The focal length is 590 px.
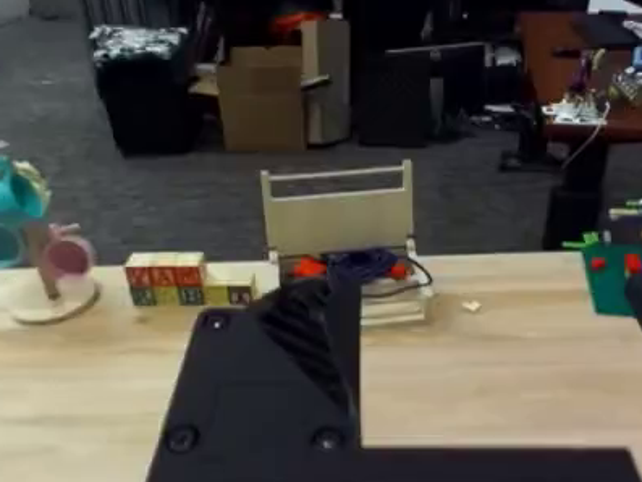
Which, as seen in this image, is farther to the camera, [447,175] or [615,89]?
[447,175]

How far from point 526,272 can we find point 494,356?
0.568 ft

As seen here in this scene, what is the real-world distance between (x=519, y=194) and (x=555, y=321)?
2235 mm

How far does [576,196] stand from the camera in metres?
1.648

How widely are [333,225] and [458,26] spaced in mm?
3153

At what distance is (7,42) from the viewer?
19.424 feet

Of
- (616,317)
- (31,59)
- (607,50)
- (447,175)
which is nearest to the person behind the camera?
(616,317)

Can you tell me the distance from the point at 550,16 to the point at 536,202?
0.833 meters

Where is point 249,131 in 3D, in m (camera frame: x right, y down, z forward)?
(-0.394, -0.613, 3.341)

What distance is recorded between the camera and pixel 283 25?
3.514 meters

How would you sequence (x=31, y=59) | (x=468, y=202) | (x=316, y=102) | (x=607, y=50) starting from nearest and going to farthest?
(x=607, y=50) < (x=468, y=202) < (x=316, y=102) < (x=31, y=59)

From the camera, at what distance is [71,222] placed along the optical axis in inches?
110.06

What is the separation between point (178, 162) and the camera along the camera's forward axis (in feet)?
10.860

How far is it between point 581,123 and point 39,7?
6.292 m

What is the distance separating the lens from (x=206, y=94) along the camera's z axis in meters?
3.366

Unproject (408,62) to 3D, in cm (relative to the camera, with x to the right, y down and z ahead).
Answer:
(47.9, -97.2, 317.7)

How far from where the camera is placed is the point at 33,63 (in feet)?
17.119

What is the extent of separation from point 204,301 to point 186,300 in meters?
0.022

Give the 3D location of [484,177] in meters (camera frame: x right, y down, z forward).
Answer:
(0.835, -0.326, 2.951)

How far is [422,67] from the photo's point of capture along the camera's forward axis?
3.175 metres

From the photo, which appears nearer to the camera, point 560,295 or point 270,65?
point 560,295

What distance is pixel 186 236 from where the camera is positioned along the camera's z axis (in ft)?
8.587

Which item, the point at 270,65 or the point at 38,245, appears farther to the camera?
the point at 270,65
